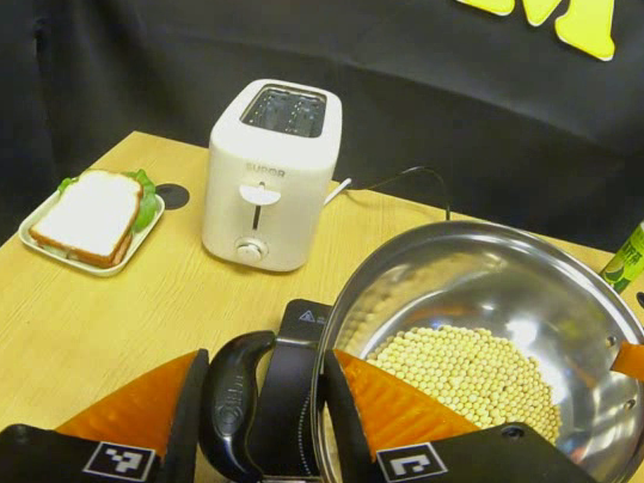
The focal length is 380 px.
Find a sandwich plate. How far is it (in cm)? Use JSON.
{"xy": [96, 222], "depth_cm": 36.3}
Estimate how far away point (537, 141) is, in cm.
58.3
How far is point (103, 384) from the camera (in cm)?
25.6
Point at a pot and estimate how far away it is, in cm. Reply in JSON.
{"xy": [508, 330], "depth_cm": 22.8}
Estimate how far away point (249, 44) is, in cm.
56.4
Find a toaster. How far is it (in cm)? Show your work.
Position in the image: (271, 175)
Edge pixels: (207, 159), (328, 188)
Apparent span = √((328 - 207)² + (188 - 159)²) = 124 px
Physical span ≈ 11.4 cm
Distance = focal length · physical span / apparent span = 380 · 11.4 / 124 = 34.9 cm
